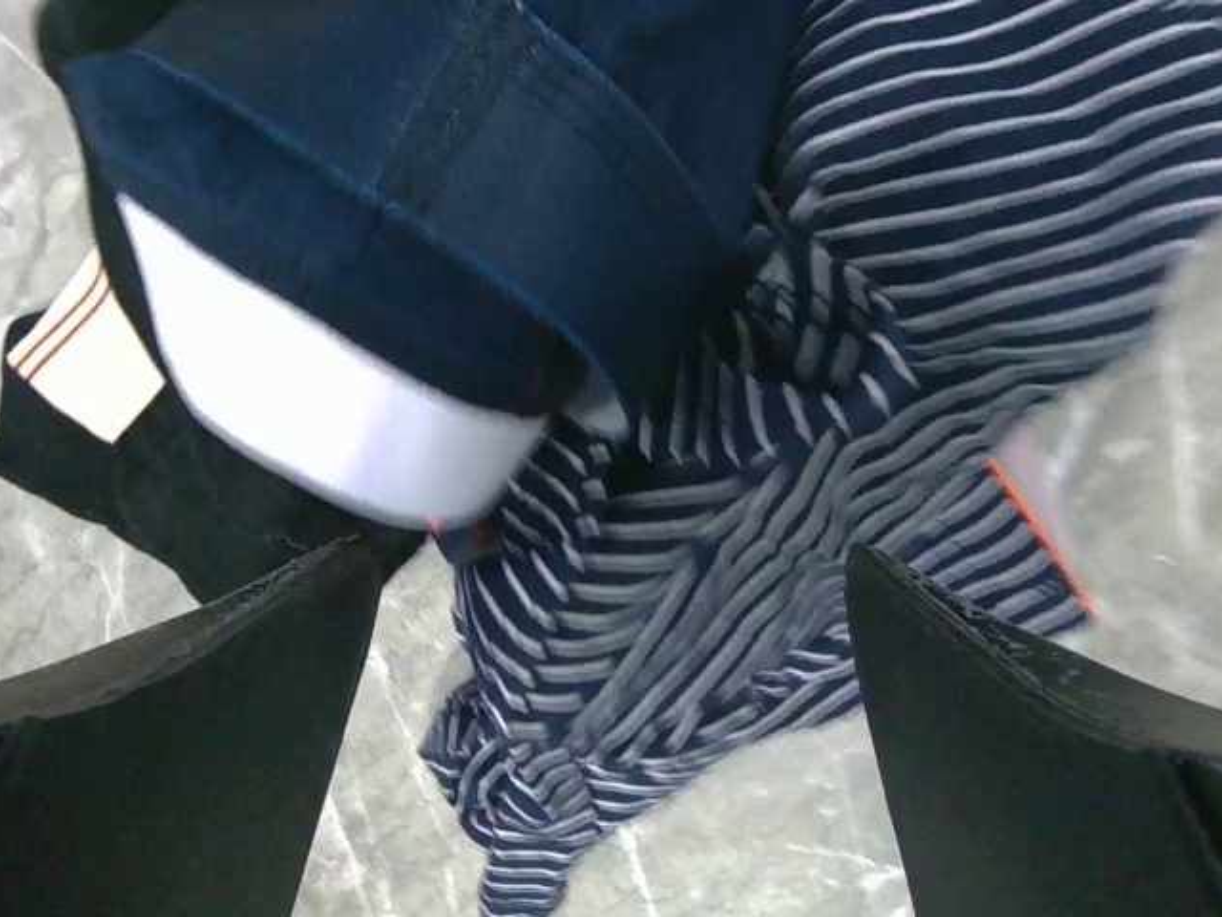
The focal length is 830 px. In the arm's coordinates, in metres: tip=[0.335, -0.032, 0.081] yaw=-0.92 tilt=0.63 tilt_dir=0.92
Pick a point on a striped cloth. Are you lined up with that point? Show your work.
Striped cloth: at (1024, 142)
Going straight down, the gripper lands at: (622, 539)
Error right in the picture ≈ 0.068 m
Error up in the picture ≈ 0.073 m
Picture right, in the arm's axes = (cos(yaw), sin(yaw)) = (cos(-0.92), sin(-0.92)) = (0.606, -0.796)
Picture up, in the arm's axes = (-sin(yaw), cos(yaw)) = (0.796, 0.606)
Move = error right · picture right + error up · picture up = 0.068 · (0.606, -0.796) + 0.073 · (0.796, 0.606) = (0.099, -0.010) m
New position = tip + move = (0.335, -0.032) + (0.099, -0.010) = (0.434, -0.042) m
Length of the move = √(0.099² + (-0.010)²) = 0.100 m
Lined up (within 0.02 m)? 0.100 ≥ 0.02, so no
